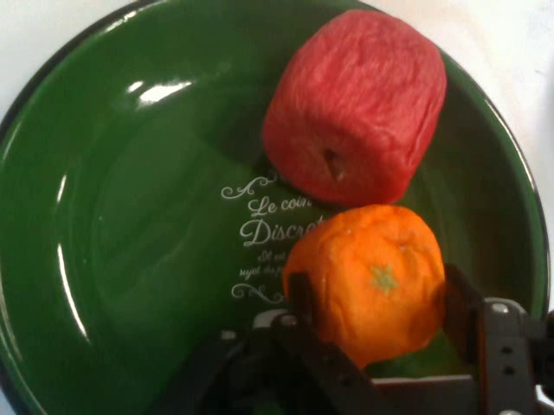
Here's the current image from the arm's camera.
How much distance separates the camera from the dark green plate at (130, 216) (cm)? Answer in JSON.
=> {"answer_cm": 22.4}
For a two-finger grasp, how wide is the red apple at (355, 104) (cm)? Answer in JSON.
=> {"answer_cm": 6.1}
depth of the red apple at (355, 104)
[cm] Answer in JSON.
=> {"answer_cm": 18.9}
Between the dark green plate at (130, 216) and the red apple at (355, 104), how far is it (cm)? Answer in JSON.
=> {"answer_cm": 10.6}
